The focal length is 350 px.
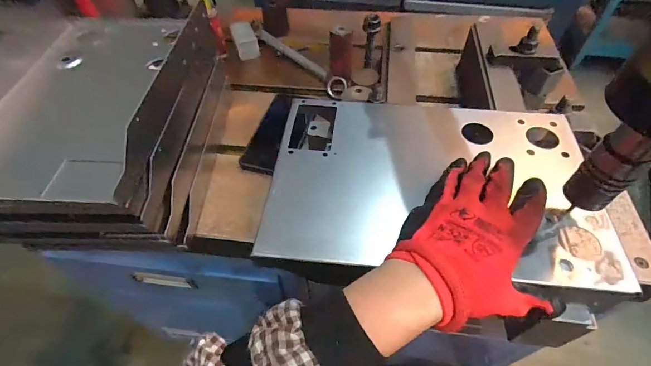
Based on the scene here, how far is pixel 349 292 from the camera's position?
0.244 meters

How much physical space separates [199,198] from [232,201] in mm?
44

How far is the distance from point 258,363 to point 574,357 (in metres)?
1.184

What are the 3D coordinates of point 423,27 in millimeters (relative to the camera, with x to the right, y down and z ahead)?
(218, -346, 770)

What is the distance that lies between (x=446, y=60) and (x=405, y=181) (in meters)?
0.435

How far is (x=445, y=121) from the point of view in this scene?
0.385m

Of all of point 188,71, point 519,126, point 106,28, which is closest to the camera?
point 519,126

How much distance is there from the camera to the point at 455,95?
23.86 inches

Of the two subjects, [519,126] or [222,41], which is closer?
[519,126]

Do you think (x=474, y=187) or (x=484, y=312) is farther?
(x=474, y=187)

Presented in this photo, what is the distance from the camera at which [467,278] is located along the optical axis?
0.761ft

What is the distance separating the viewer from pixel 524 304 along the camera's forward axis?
0.827ft

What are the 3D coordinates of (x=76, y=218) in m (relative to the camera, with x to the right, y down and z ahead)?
(-0.351, 0.051, 0.487)

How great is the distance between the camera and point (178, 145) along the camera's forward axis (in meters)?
0.409

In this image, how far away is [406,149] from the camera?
0.365 metres

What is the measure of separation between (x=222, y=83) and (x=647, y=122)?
0.525m

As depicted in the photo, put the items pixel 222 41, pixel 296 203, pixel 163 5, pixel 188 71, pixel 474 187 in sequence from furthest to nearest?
pixel 163 5, pixel 222 41, pixel 188 71, pixel 296 203, pixel 474 187

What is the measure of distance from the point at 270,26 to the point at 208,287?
668mm

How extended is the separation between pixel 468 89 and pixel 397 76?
17.8 cm

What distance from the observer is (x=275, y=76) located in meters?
0.700

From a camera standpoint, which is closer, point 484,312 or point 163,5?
point 484,312

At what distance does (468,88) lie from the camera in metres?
0.614

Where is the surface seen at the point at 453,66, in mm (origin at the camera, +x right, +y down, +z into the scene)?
(241, -219, 654)
